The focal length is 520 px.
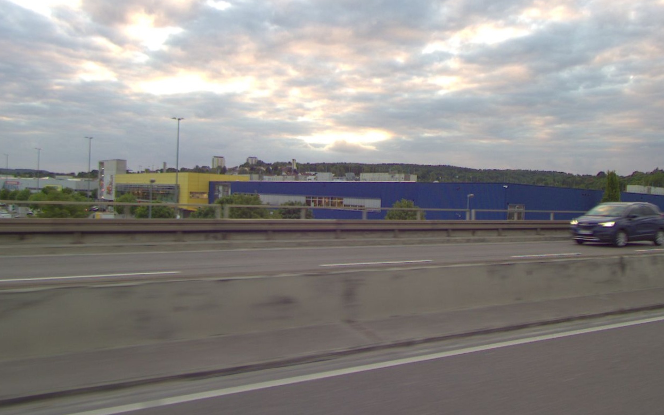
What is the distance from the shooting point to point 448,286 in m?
6.91

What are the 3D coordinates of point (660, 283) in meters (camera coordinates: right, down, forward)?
(5.95, 1.31, 9.42)

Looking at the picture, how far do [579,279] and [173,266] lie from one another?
24.1 feet

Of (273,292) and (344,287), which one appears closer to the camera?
(273,292)

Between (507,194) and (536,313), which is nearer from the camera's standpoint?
(536,313)

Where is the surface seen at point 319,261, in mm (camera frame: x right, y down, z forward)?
(-291, 1170, 11858)

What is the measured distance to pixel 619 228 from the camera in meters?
19.0

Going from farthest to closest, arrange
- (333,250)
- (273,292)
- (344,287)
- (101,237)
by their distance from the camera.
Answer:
(333,250)
(101,237)
(344,287)
(273,292)

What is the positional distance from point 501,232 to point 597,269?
12464 millimetres

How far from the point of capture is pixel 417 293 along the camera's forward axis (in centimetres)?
666

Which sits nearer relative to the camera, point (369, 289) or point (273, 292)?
point (273, 292)

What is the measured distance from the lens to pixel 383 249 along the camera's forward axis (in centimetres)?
1546

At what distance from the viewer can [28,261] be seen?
1074 centimetres

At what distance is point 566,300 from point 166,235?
10.3 m

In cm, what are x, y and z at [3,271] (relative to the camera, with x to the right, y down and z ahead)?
(-576, 108, 929)

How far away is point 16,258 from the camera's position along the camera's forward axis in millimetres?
11278

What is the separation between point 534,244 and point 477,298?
13.1 metres

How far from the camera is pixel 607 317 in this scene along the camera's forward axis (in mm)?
7288

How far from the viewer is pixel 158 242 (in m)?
14.0

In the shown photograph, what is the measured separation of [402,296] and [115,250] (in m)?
9.04

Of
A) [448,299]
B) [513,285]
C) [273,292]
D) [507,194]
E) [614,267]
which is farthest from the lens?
[507,194]

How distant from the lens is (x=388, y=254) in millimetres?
13726

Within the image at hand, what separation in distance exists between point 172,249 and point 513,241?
12.8m
